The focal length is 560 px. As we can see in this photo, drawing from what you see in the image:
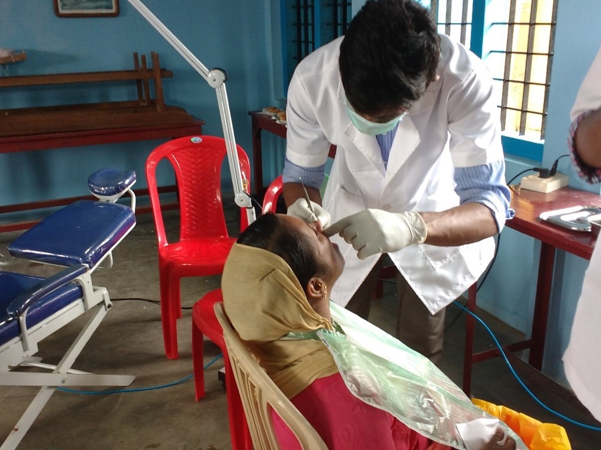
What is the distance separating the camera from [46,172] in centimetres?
426

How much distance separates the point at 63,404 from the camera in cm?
211

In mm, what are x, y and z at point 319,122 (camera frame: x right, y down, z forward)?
(51, -274, 1487)

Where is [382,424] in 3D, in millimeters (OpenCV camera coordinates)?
(141, 341, 958)

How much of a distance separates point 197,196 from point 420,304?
1.36 meters

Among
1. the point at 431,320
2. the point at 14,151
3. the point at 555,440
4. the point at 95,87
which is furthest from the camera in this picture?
the point at 95,87

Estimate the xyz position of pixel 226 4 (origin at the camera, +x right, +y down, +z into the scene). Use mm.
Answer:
(-586, -1739, 4395)

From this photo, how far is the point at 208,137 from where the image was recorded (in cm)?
264

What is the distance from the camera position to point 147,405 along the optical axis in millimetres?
2091

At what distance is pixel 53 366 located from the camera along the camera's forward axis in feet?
7.62

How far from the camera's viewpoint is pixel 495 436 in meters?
1.08

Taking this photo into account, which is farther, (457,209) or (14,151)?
(14,151)

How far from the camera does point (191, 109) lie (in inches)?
178

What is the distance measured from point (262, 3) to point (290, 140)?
3.29m

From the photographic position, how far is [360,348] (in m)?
1.08

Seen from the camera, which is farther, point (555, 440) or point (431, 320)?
point (431, 320)

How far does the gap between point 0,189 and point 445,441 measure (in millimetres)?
4101

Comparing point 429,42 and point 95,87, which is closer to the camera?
point 429,42

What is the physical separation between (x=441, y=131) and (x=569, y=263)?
3.27ft

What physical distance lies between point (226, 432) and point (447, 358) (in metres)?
0.99

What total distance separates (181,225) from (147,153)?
6.90 ft

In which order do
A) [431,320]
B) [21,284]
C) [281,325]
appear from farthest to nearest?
[21,284]
[431,320]
[281,325]

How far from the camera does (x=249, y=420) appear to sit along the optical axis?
3.29 ft
